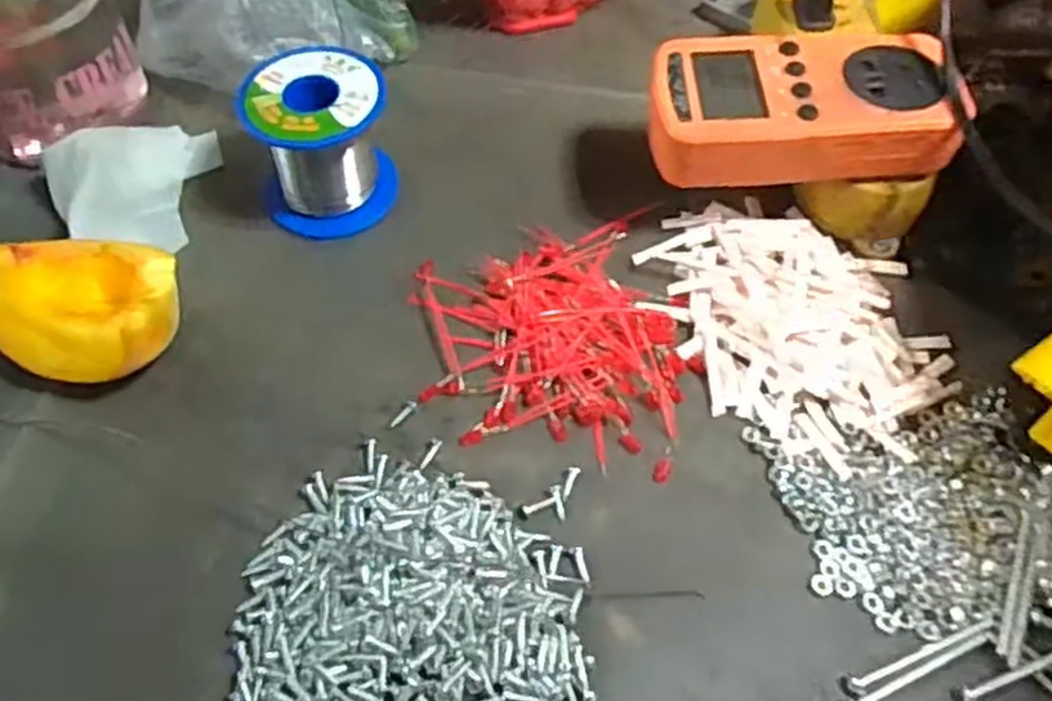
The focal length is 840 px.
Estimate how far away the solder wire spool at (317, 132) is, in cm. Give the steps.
Endpoints: (317, 46), (317, 240)
True span ≈ 9.1 cm
Apparent span = 240 − 46 = 194 px
Distance = focal length × true span / apparent span = 840 × 9.1 / 194 = 39.4 cm
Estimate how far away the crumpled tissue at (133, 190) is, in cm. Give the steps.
Endpoints: (42, 163), (222, 163)
True span ≈ 8.5 cm
Apparent span = 222 − 42 = 180 px
Distance = focal length × true span / apparent span = 840 × 8.5 / 180 = 39.7 cm
